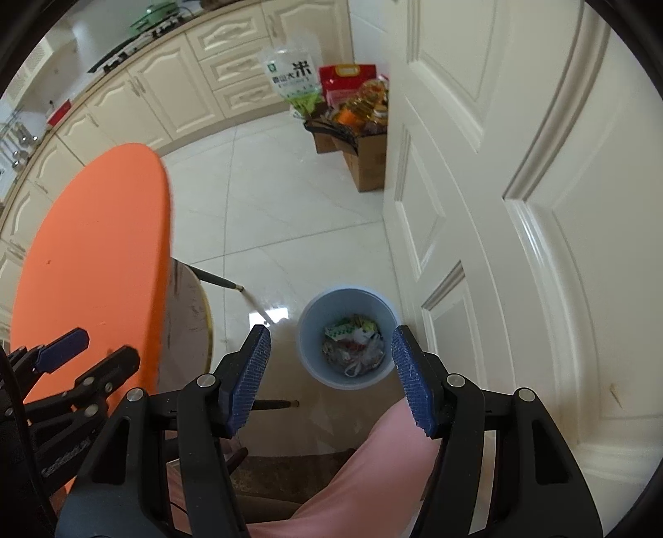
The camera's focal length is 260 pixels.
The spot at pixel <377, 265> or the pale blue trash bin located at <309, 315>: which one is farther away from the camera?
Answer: spot at pixel <377, 265>
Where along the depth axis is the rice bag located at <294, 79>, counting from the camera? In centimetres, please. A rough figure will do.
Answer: 106
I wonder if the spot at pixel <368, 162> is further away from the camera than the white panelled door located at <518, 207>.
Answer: yes
